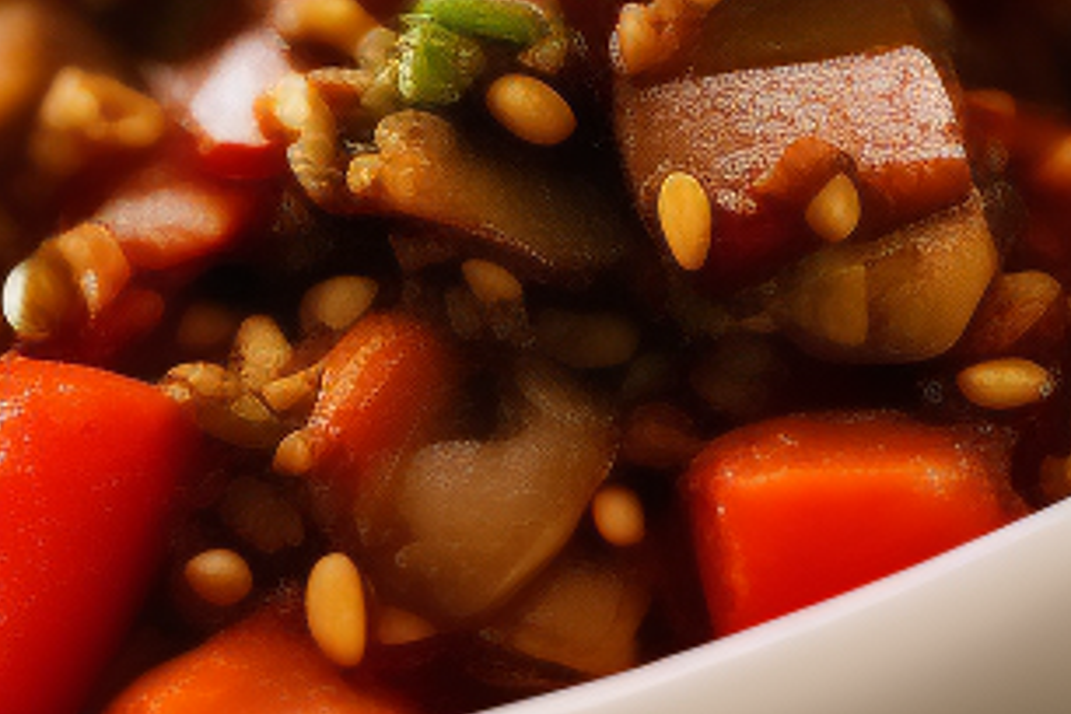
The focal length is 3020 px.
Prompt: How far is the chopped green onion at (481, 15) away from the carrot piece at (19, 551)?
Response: 1.5 inches

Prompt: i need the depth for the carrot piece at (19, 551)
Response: 6.1 inches

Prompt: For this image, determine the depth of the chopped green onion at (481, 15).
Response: 6.3 inches

